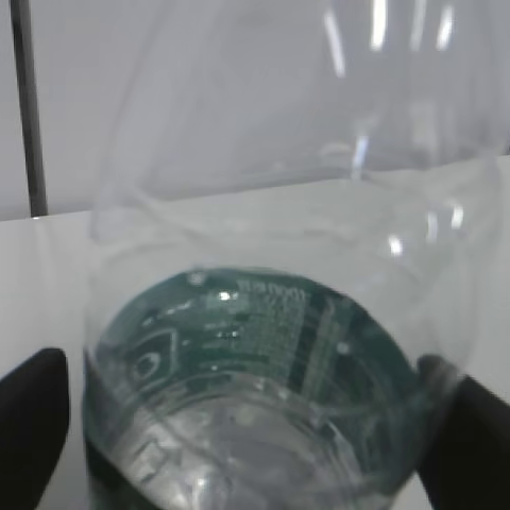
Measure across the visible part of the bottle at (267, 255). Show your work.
True size: about 21.9 cm
Edge pixels: (95, 255), (489, 255)
Apparent size = 489 - 95 = 394 px
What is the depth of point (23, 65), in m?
0.246
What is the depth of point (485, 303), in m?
0.260
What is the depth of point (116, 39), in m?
0.260
